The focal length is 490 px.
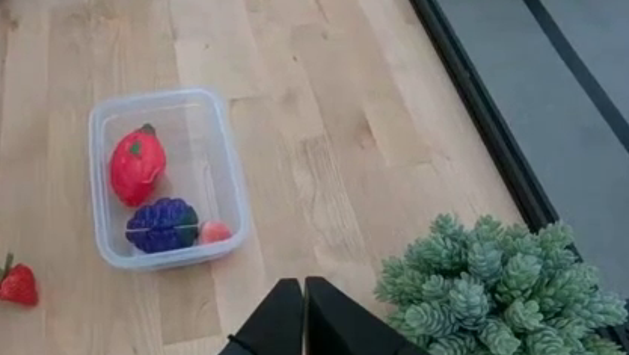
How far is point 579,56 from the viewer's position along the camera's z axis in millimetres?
1997

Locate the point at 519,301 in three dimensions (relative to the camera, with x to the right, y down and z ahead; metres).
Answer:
(0.119, 0.073, 0.298)

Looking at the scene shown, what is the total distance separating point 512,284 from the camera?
30.2 cm

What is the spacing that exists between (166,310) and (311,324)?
335 mm

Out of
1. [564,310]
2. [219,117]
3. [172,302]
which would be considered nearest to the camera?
[564,310]

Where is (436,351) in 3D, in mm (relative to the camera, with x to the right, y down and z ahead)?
(73, 105, 299)

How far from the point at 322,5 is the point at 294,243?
0.332 metres

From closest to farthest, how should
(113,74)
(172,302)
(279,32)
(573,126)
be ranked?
(172,302), (113,74), (279,32), (573,126)

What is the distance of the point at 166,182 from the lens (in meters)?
0.453

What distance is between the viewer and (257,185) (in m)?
0.468

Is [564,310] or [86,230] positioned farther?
[86,230]

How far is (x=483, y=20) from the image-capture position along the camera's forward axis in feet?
6.707

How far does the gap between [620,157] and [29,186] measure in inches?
71.34

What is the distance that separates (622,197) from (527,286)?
1.569m

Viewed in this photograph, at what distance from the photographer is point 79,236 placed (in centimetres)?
41.1

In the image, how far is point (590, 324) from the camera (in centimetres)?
30.1

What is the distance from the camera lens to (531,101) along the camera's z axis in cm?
182.4

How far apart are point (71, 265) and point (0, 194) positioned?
0.106m

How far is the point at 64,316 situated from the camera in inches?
14.56

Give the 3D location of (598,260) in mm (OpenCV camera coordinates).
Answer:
(804, 242, 1490)

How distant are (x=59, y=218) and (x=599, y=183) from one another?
167.0 cm

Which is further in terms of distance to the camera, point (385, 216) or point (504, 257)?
point (385, 216)

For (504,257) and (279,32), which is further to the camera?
(279,32)
